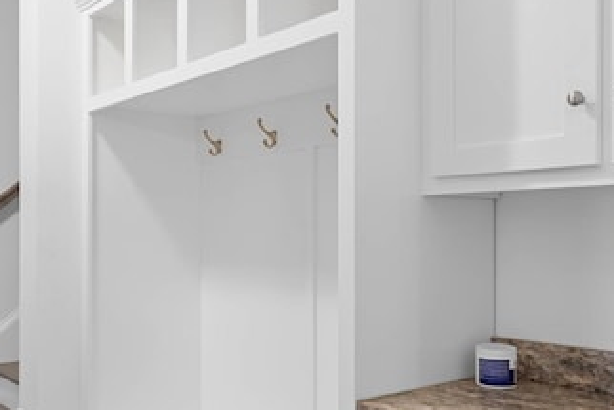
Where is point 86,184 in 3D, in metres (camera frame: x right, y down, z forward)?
(-0.76, -0.07, 2.37)

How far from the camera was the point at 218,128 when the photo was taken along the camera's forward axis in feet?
8.23

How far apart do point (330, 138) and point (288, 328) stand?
2.01 ft

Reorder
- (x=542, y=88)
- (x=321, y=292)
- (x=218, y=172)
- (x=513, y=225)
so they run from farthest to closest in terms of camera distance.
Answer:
(x=218, y=172)
(x=321, y=292)
(x=513, y=225)
(x=542, y=88)

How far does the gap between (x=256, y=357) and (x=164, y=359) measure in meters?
0.38

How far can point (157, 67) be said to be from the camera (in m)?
2.41

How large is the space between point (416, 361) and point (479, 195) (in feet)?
1.41

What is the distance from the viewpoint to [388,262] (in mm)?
1577

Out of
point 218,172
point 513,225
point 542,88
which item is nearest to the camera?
point 542,88

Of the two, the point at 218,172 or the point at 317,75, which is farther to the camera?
the point at 218,172

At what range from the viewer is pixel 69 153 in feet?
7.91

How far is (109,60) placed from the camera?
2.50 meters

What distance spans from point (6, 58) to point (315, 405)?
2.53 meters

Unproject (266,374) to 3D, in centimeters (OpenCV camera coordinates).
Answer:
(-14, 56, 229)

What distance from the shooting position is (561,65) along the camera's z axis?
4.79 ft

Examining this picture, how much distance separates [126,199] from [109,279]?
29 cm

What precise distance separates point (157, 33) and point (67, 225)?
2.39 ft

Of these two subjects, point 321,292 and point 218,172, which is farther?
point 218,172

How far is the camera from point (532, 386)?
1680 mm

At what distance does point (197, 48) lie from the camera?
6.67 ft

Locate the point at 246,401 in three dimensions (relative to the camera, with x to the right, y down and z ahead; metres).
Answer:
(-0.21, 0.67, 2.35)

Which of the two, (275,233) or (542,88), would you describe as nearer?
(542,88)

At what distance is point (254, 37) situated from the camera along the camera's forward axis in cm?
176
